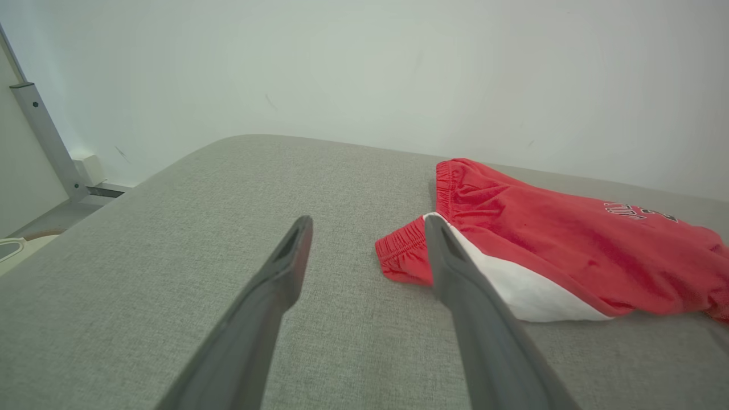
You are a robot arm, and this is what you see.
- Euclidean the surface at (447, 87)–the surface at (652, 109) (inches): 17
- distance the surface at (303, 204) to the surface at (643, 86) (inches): 27
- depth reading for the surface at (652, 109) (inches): 21
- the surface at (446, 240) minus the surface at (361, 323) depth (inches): -4
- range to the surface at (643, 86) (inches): 20
